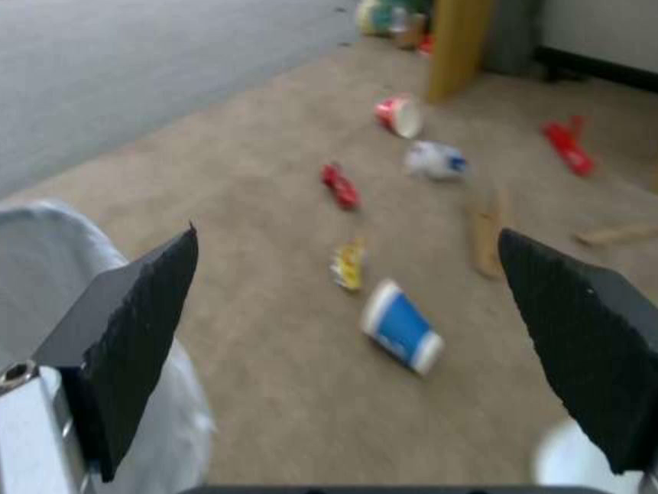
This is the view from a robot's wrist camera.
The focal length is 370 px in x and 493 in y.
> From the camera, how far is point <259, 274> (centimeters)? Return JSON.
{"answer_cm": 78.7}
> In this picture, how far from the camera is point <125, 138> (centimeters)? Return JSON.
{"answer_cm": 117.7}
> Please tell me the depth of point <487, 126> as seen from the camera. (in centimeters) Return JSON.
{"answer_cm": 121.7}
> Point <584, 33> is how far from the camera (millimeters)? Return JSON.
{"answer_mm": 1474}
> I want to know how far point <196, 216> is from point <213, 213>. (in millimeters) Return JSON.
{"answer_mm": 43}
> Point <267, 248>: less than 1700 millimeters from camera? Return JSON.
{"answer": true}
